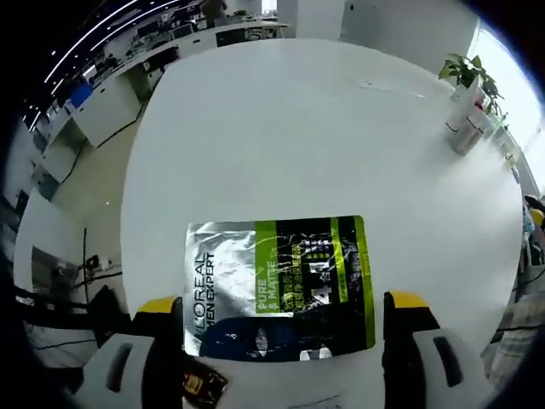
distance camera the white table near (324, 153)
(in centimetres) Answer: It's roughly 19.3 centimetres from the lens.
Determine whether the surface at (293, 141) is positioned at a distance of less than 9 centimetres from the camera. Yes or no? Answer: No
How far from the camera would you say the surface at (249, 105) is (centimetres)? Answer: Roughly 23.5 centimetres.
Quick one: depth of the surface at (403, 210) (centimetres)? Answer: Looks like 16.5 centimetres.
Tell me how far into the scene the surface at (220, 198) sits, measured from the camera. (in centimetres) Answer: I'd estimate 16.8 centimetres.
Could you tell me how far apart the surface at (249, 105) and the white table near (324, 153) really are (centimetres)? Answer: 14.5 centimetres
